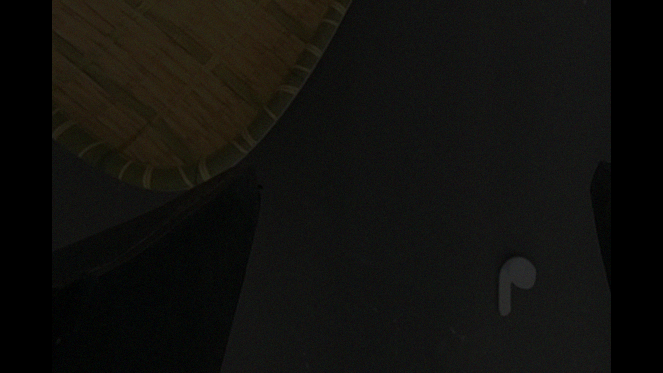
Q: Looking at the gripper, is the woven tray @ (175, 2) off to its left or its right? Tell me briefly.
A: Easy: left.
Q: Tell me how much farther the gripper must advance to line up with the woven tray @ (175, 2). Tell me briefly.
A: Estimated 6.9 inches.
